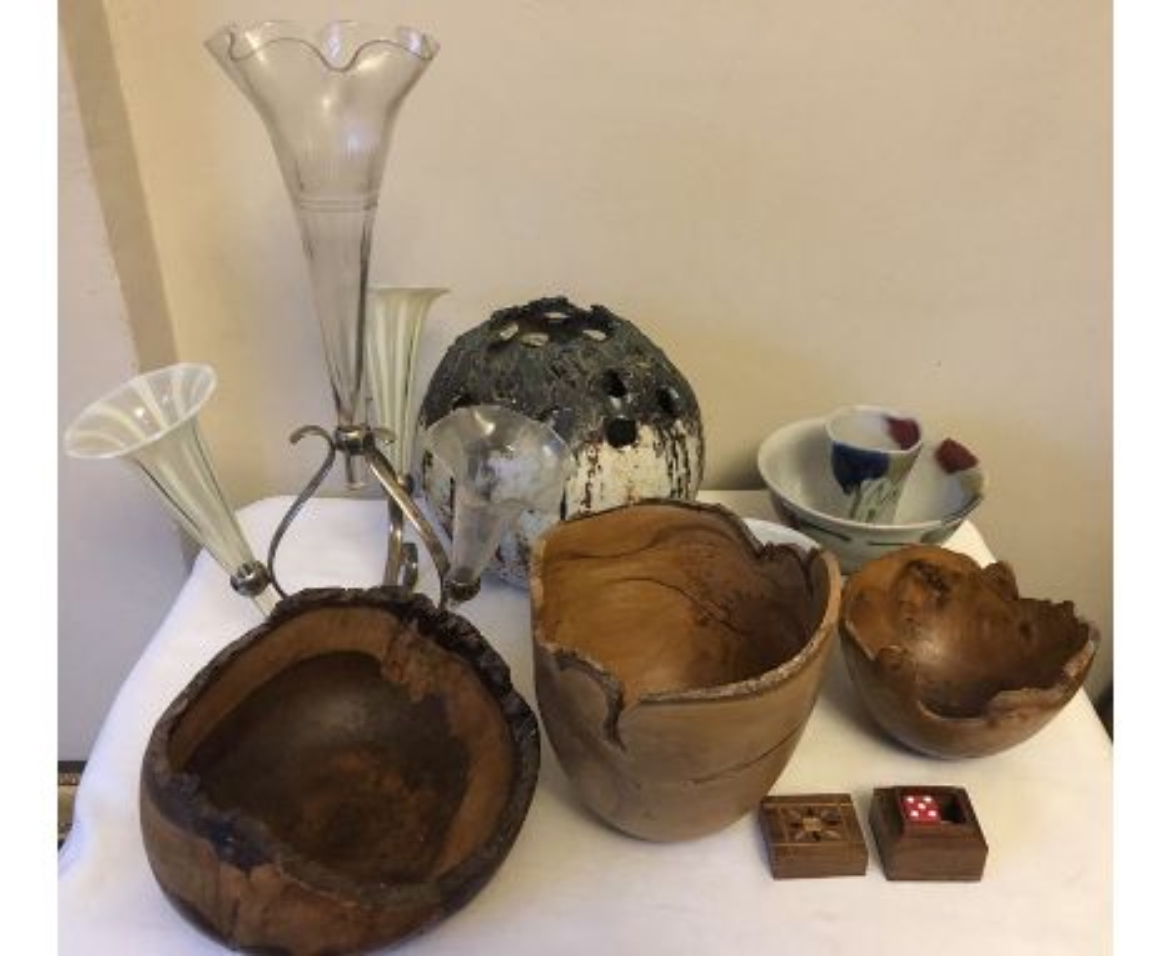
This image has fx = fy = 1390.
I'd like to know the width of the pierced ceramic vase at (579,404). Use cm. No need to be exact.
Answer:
16 cm
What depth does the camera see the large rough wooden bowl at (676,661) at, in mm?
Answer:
760 mm
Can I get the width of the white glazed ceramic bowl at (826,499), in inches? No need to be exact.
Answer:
5 in
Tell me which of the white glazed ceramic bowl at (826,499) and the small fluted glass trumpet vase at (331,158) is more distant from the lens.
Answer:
the white glazed ceramic bowl
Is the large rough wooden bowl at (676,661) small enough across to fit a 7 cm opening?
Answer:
no
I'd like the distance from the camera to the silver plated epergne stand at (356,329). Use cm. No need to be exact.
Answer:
73 cm
